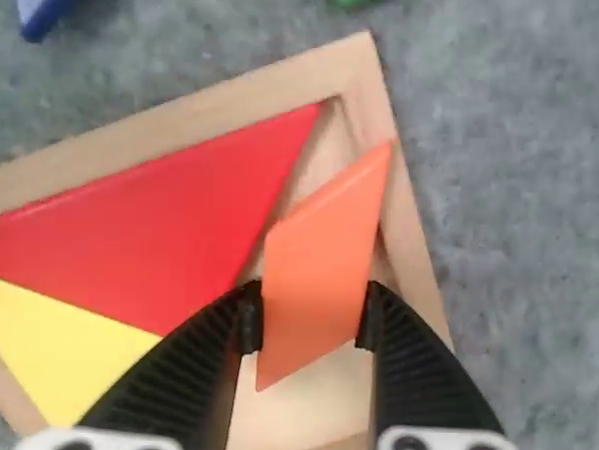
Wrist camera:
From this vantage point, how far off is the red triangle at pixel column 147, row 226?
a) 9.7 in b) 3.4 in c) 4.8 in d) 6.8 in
c
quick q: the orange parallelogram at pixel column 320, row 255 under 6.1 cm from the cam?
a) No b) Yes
a
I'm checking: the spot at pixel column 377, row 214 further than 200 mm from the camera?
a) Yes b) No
b
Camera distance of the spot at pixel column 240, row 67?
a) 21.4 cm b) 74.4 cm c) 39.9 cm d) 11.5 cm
d
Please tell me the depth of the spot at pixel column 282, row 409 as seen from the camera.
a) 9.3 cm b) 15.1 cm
b
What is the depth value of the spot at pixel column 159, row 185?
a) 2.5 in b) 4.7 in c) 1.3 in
b
